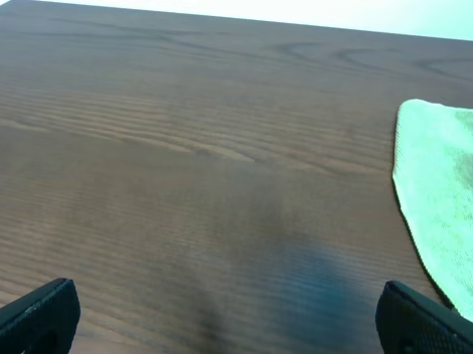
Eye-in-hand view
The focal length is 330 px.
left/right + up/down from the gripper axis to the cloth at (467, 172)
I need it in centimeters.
23.2 cm right, 5.6 cm down.
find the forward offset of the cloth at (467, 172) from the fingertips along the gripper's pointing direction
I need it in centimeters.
21.2 cm.
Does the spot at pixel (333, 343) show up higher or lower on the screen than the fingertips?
Lower.
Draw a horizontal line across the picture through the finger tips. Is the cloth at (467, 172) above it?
Yes.
